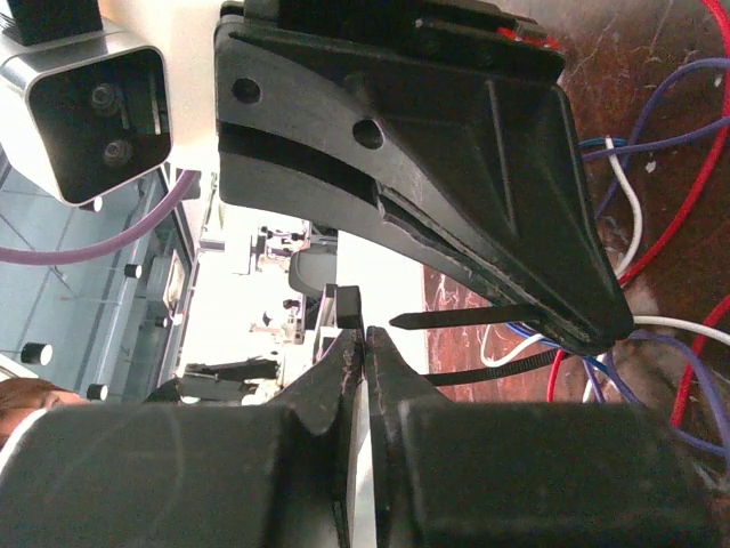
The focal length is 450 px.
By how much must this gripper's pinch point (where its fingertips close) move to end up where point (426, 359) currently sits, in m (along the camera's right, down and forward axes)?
(0.046, 0.039, 0.163)

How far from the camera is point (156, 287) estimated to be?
430.3 centimetres

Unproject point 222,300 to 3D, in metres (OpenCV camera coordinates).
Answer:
(-0.978, 0.159, 3.015)

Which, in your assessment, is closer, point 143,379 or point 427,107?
point 427,107

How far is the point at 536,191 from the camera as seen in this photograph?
0.370 ft

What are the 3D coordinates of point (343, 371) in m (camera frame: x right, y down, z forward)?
(-0.005, 0.021, 0.099)

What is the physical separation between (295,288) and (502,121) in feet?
6.944

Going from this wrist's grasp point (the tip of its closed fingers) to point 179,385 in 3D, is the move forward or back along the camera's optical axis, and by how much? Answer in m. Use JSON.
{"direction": "forward", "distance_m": 0.738}

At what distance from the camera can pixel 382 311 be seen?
463mm

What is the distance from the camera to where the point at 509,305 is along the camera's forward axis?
0.372 feet

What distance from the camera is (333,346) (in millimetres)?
121

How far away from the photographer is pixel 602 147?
14.7cm

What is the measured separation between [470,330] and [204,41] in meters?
0.181

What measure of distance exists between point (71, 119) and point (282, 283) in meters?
3.016

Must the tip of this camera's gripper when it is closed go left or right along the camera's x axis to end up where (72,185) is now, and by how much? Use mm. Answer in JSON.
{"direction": "left", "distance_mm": 81}

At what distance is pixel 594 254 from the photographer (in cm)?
10.8

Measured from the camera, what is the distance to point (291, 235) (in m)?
3.165

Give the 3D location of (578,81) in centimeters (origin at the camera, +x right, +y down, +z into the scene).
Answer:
(7.9, -7.3, 16.5)

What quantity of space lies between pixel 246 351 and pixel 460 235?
9.514ft

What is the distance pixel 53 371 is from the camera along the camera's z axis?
338.1 cm

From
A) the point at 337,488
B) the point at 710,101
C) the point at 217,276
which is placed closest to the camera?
the point at 337,488

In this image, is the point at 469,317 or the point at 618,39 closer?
the point at 469,317

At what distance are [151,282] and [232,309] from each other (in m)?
1.782

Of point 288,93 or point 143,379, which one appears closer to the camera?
point 288,93

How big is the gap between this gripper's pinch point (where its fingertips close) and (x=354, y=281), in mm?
523

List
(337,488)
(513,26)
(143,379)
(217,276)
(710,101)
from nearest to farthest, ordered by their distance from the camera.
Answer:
1. (337,488)
2. (710,101)
3. (513,26)
4. (217,276)
5. (143,379)

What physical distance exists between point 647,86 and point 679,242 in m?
0.050
